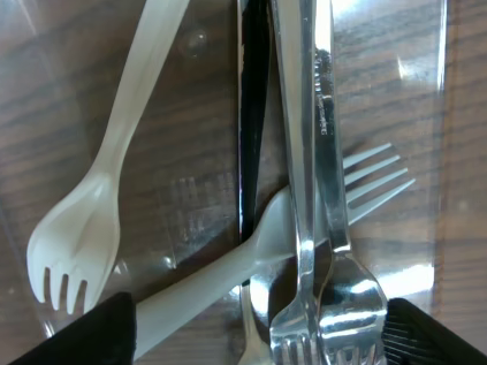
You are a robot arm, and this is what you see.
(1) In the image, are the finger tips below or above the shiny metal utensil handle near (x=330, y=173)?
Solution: below
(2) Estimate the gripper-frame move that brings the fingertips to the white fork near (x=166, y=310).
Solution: 3.9 centimetres left, 4.5 centimetres down, 4.4 centimetres forward
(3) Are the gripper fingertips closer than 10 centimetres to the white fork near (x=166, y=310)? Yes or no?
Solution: yes
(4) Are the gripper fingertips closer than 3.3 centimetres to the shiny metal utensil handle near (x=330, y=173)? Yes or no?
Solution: no
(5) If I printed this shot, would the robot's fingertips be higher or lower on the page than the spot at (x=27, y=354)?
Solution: higher
